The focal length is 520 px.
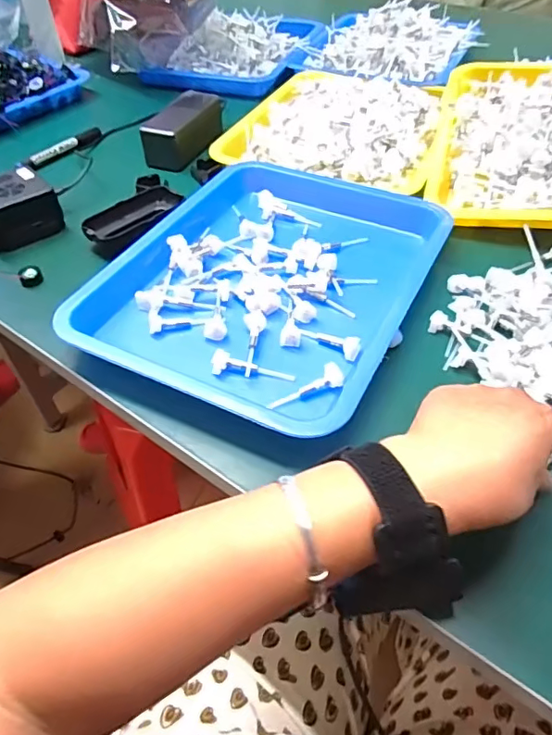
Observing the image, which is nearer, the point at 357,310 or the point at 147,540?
the point at 147,540

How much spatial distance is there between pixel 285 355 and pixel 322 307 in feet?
0.214

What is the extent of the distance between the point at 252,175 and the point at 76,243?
211 millimetres

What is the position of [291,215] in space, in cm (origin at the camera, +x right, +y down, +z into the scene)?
(1.7, -16.9, 57.5)

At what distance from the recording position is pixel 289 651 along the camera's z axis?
19.38 inches

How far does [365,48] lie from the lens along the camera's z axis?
841 mm

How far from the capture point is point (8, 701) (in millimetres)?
186

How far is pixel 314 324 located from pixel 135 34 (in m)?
0.587

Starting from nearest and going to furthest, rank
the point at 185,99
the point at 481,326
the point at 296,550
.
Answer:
the point at 296,550 < the point at 481,326 < the point at 185,99

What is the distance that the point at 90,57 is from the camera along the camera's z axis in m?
1.001

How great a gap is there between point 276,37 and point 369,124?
0.381 meters

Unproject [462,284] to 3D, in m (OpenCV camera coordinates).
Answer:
(0.172, -0.076, 0.478)

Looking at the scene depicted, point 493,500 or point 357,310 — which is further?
point 357,310

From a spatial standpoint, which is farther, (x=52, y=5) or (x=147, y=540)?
(x=52, y=5)

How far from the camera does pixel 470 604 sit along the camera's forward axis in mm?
304

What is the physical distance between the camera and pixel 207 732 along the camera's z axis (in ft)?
1.391

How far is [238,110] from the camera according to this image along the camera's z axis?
77.7 centimetres

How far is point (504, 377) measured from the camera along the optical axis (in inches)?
15.32

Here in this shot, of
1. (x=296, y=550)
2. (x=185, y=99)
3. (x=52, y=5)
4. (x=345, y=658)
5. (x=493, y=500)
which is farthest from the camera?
(x=52, y=5)

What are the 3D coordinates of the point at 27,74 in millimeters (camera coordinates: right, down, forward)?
(-388, -457, 809)

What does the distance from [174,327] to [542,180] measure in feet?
1.364

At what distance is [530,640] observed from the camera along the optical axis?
29.2cm

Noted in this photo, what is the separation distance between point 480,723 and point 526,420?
345 millimetres
